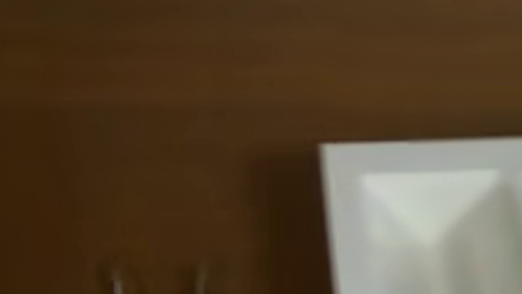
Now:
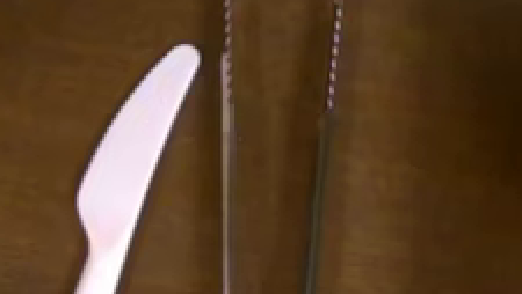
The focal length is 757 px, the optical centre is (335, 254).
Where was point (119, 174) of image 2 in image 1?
out of view
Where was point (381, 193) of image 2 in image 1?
out of view
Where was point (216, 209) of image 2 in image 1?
out of view
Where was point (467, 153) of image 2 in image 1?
out of view
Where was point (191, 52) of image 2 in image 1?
out of view
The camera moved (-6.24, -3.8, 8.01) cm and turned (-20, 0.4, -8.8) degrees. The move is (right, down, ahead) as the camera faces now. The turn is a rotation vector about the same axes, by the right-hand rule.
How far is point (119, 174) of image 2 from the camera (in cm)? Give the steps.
In image 1: out of view, so can't triangulate
Depth by eye ≈ 26.2 cm
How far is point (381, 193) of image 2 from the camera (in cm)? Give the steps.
In image 1: out of view, so can't triangulate
Depth by eye ≈ 27.4 cm
